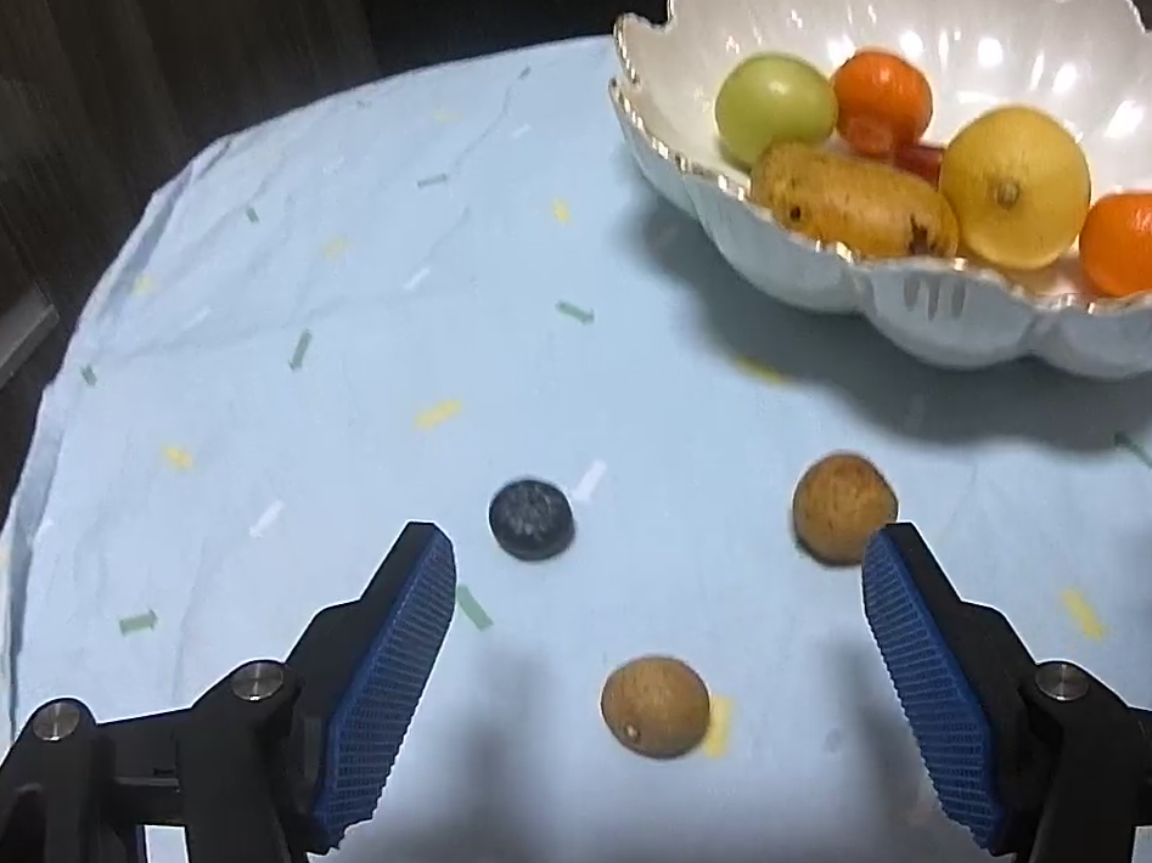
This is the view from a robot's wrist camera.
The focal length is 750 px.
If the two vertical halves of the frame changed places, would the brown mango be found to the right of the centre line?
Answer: No.
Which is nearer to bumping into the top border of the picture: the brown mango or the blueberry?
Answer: The brown mango.
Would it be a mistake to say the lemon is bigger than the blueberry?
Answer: No.
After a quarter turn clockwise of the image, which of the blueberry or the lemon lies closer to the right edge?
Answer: The lemon.
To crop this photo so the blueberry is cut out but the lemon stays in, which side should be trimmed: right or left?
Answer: Left.
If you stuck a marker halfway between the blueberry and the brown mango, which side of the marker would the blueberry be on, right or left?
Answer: Left.
